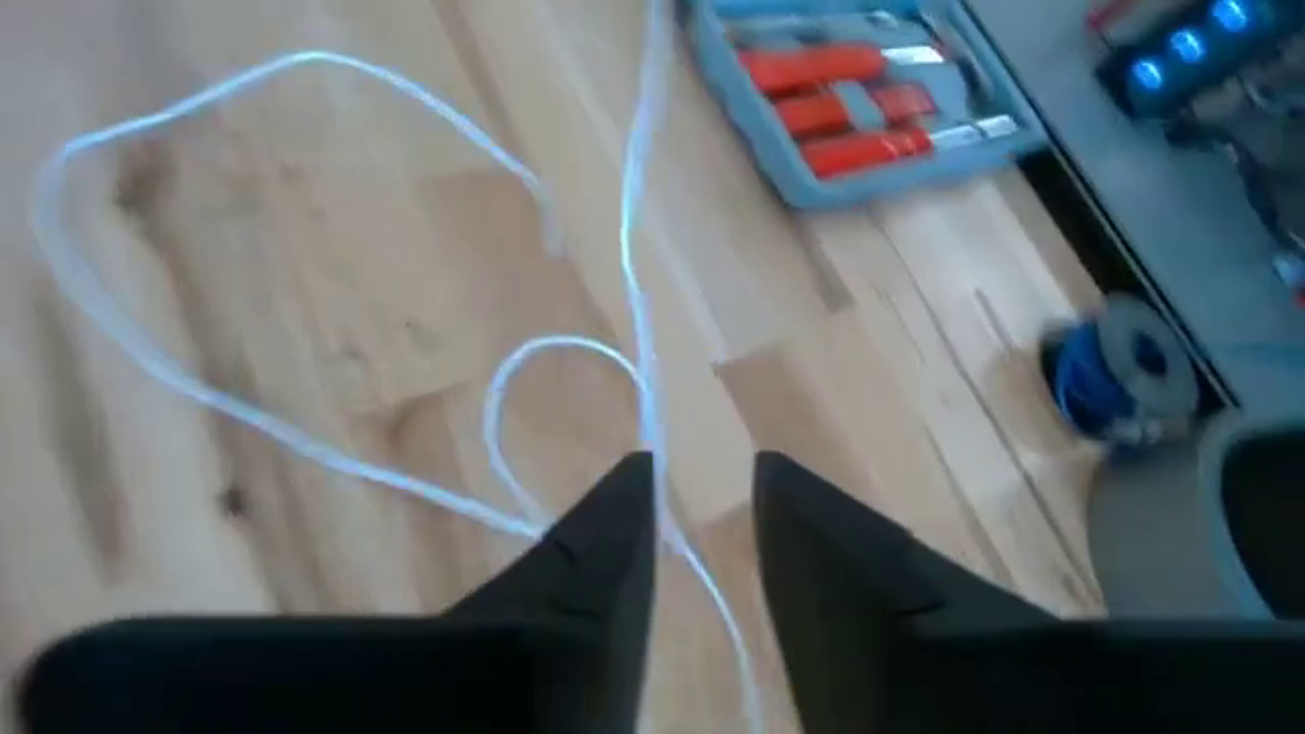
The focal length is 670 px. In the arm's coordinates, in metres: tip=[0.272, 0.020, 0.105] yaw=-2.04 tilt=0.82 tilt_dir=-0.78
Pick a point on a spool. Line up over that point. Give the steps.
Spool: pixel (1116, 365)
Where the gripper would land: (579, 560)
Error right in the picture: about 0.255 m
Error up in the picture: about 0.099 m
Picture right, in the arm's axes = (cos(yaw), sin(yaw)) = (cos(-2.04), sin(-2.04)) = (-0.452, -0.892)
Picture up, in the arm's axes = (-sin(yaw), cos(yaw)) = (0.892, -0.452)
Move = error right * picture right + error up * picture up = 0.255 * (-0.452, -0.892) + 0.099 * (0.892, -0.452) = (-0.027, -0.272) m
Target = tip + move = (0.272, 0.020) + (-0.027, -0.272) = (0.245, -0.252) m
Distance to move = sqrt((-0.027)^2 + (-0.272)^2) = 0.273 m
Lined up to begin with (within 0.02 m)? 0.273 >= 0.02, so no
